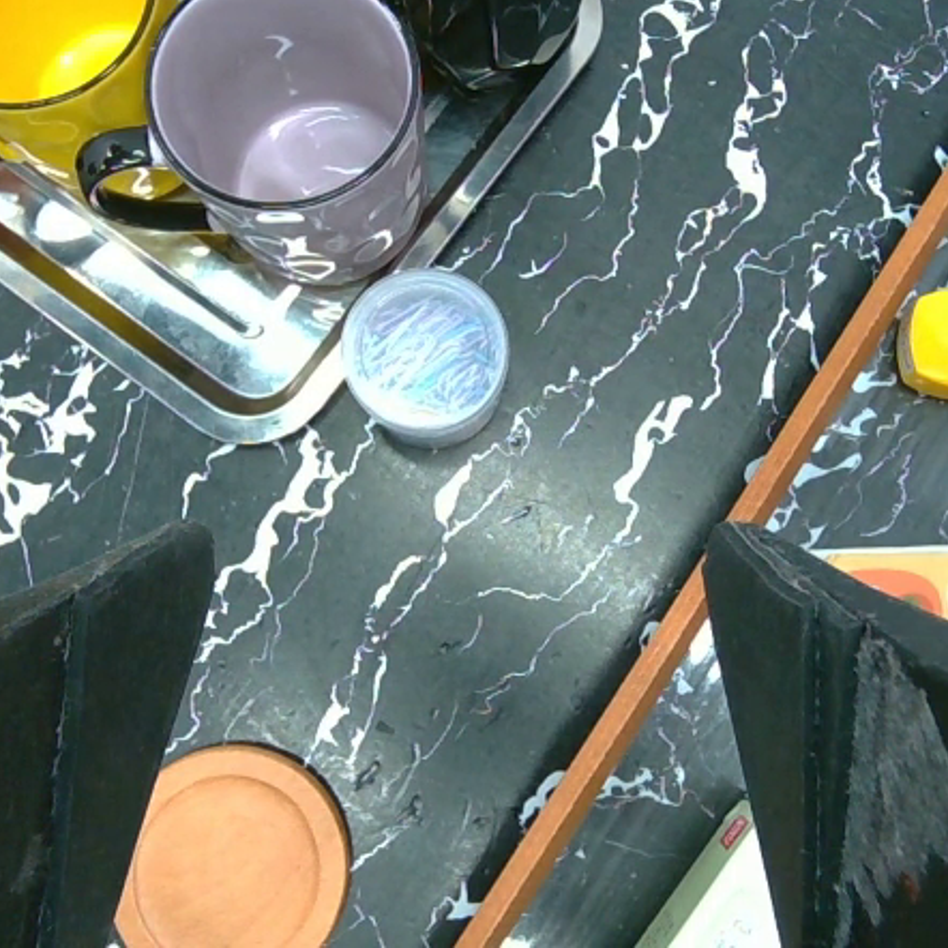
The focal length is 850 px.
1. Which edge of the image, left or right, is the purple-grey mug closer to than the gripper is?
Left.
2. To move the purple-grey mug away from the middle of the image, do I slide it right or left?
Left.
